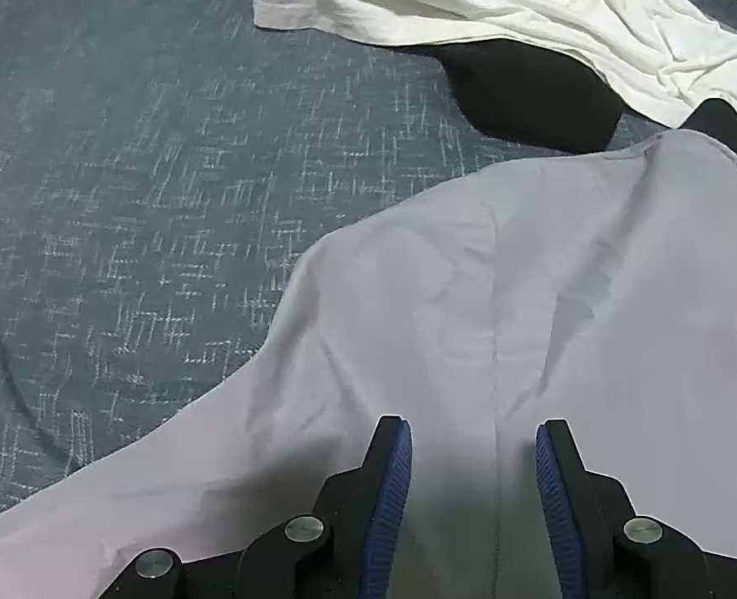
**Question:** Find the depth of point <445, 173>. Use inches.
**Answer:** Roughly 9 inches.

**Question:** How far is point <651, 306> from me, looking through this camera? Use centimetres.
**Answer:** Roughly 17 centimetres.

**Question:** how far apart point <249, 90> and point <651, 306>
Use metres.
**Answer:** Roughly 0.23 metres.

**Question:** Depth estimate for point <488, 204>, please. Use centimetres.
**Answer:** Roughly 19 centimetres.

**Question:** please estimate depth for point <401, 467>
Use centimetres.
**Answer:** Roughly 11 centimetres.

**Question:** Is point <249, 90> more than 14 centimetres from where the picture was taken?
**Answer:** Yes.

